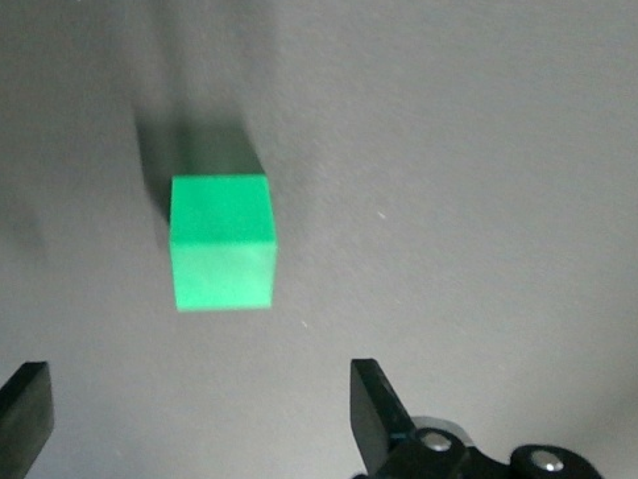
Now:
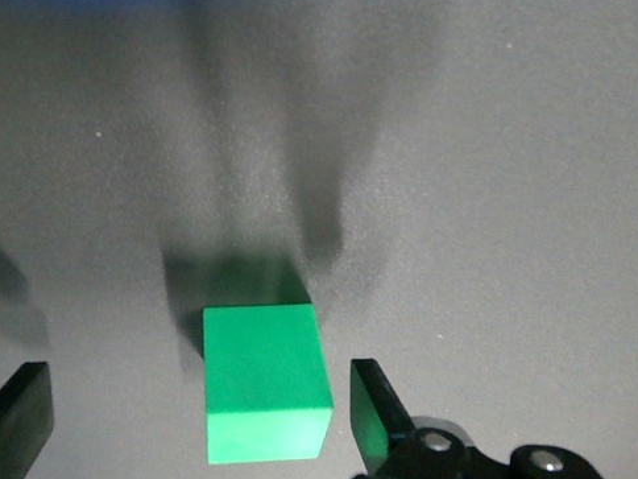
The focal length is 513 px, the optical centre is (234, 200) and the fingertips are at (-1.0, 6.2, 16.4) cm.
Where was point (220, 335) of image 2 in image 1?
[185, 196]
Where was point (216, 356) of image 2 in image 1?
[181, 210]
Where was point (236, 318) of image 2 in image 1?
[199, 184]
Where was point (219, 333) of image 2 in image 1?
[184, 195]
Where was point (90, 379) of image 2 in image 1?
[79, 258]
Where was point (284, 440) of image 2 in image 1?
[238, 280]
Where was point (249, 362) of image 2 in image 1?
[209, 215]
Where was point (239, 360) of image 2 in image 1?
[200, 213]
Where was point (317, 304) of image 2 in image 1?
[268, 173]
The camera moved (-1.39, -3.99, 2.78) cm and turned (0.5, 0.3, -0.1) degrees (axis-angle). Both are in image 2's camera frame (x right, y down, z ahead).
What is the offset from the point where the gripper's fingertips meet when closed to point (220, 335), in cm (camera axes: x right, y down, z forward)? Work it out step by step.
Same point in image 1: (185, 196)
Lens distortion: small
Without the rotation = (185, 196) rotated by (-0.5, -0.3, 0.1) degrees = (182, 200)
Disparity in y = 200 - 335 = -135 px
Pixels from centre = 200 - 200 = 0 px
Depth = (focal length * move down - pixels from centre * move ahead) / disparity = (513 * (-3.99) - 0 * 2.78) / (-135) = (-2046.87 - 0) / (-135) = -2046.87 / (-135) = 15.2 cm
Right of the camera = (x - centre x) * depth / focal length = (220 - 234) * 15.2 / 513 = -0.4 cm
Down from the camera = (y - centre y) * depth / focal length = (335 - 200) * 15.2 / 513 = 4.0 cm
From the fingertips = (right, down, depth) - fingertips = (-0.4, 4.0, 15.2) - (-1.0, 6.2, 16.4) = (0.6, -2.2, -1.2) cm
Between the fingers? no
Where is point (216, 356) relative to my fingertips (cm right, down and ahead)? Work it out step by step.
Same point in image 1: (181, 210)
Lens distortion: small
Without the rotation = (181, 210) rotated by (-0.5, -0.3, 0.1) degrees = (178, 214)
Disparity in y = 214 - 356 = -142 px
Pixels from centre = 214 - 200 = 14 px
Depth = (focal length * move down - pixels from centre * move ahead) / disparity = (513 * (-3.99) - 14 * 2.78) / (-142) = (-2046.87 - 38.92) / (-142) = -2085.79 / (-142) = 14.7 cm
Right of the camera = (x - centre x) * depth / focal length = (216 - 234) * 14.7 / 513 = -0.5 cm
Down from the camera = (y - centre y) * depth / focal length = (356 - 200) * 14.7 / 513 = 4.5 cm
From the fingertips = (right, down, depth) - fingertips = (-0.5, 4.5, 14.7) - (-1.0, 6.2, 16.4) = (0.5, -1.7, -1.7) cm
Between the fingers? no
